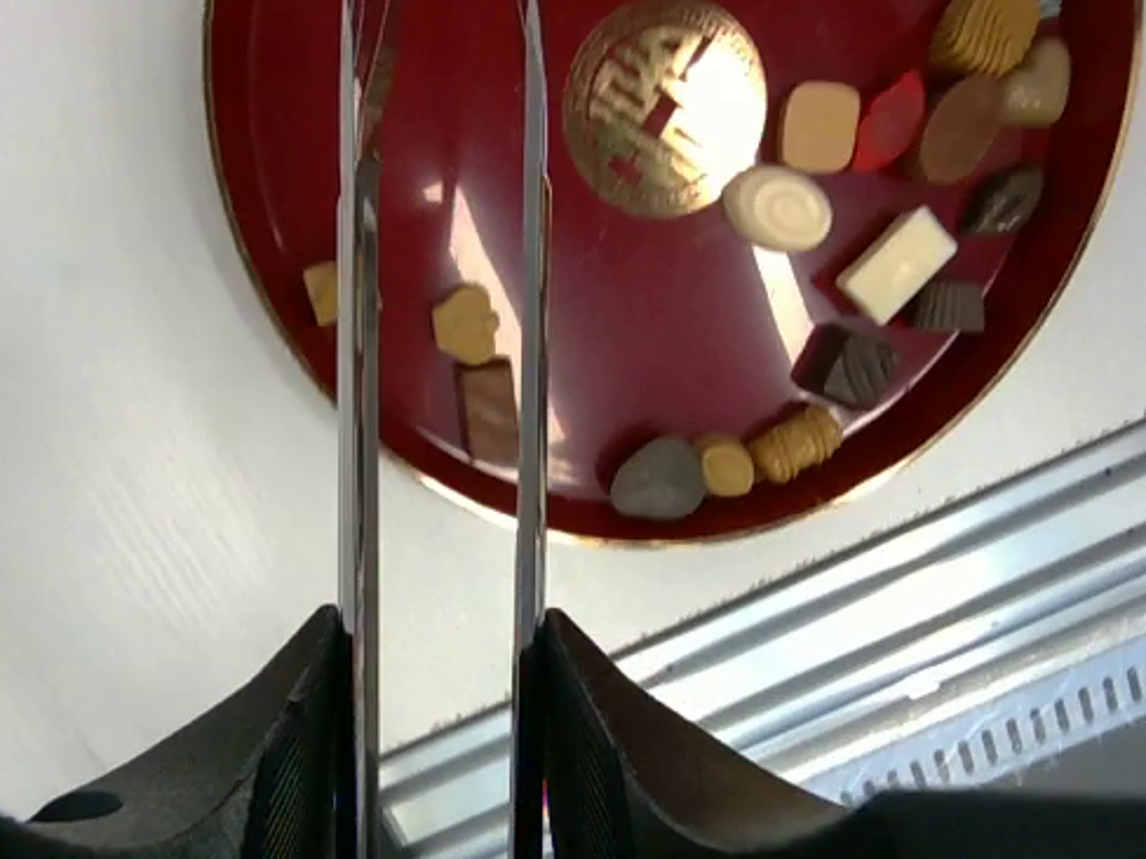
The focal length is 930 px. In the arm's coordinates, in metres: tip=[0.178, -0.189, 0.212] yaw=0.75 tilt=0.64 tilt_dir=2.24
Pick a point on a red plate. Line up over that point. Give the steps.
Red plate: pixel (679, 325)
Spot straight below the gripper: (411, 446)
Error right in the image ≈ 0.098 m
Error up in the image ≈ 0.041 m
Image right, in the arm's axes = (cos(yaw), sin(yaw)) = (cos(0.75), sin(0.75)) = (0.732, 0.682)
Image up, in the arm's axes = (-sin(yaw), cos(yaw)) = (-0.682, 0.732)
Move = error right * image right + error up * image up = 0.098 * (0.732, 0.682) + 0.041 * (-0.682, 0.732) = (0.044, 0.097) m
New position = tip + move = (0.178, -0.189) + (0.044, 0.097) = (0.222, -0.092) m
Distance to move = sqrt(0.044^2 + 0.097^2) = 0.107 m
Lined up to begin with (within 0.02 m)? 0.107 >= 0.02, so no
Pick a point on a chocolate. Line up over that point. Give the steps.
Chocolate: pixel (1008, 195)
Spot straight below the gripper: (411, 446)
Error right in the image ≈ 0.209 m
Error up in the image ≈ 0.087 m
Image right, in the arm's axes = (cos(yaw), sin(yaw)) = (cos(0.75), sin(0.75)) = (0.732, 0.682)
Image up, in the arm's axes = (-sin(yaw), cos(yaw)) = (-0.682, 0.732)
Move = error right * image right + error up * image up = 0.209 * (0.732, 0.682) + 0.087 * (-0.682, 0.732) = (0.094, 0.206) m
New position = tip + move = (0.178, -0.189) + (0.094, 0.206) = (0.272, 0.017) m
Distance to move = sqrt(0.094^2 + 0.206^2) = 0.226 m
Lined up to begin with (within 0.02 m)? 0.226 >= 0.02, so no
